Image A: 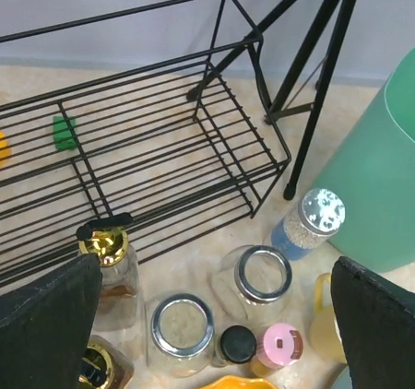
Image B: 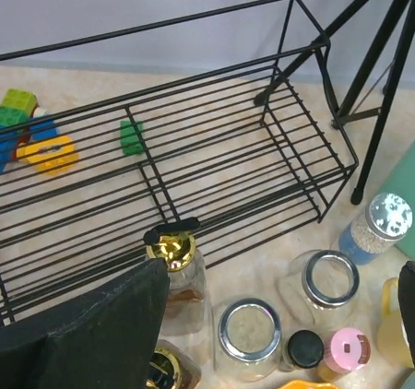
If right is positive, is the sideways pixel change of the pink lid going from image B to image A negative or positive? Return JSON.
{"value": "negative"}

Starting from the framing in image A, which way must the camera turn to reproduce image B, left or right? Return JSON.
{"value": "left"}

